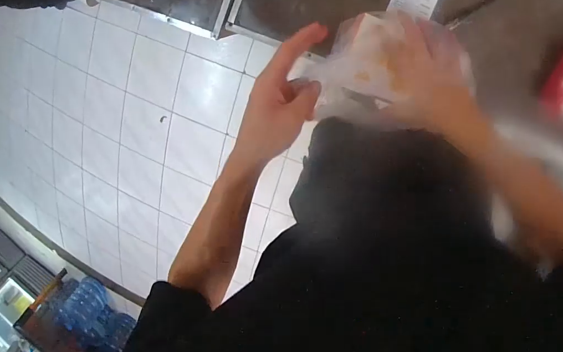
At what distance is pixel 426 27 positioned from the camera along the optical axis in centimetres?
42.1

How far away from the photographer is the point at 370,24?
44.3 centimetres

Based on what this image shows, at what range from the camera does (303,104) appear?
36.7cm

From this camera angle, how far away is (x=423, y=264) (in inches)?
15.65

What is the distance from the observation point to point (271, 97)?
0.357 m

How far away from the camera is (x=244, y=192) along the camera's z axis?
14.86 inches

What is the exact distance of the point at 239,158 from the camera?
0.365m

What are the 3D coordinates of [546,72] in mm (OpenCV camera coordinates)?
(543, -202, 526)

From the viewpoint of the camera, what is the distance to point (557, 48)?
49.1cm

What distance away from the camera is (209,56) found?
1.460m

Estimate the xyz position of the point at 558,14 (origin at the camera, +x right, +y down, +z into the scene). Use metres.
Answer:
(0.534, -0.309, 0.450)

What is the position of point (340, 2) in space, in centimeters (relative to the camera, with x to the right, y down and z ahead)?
(9.5, -30.7, 54.5)
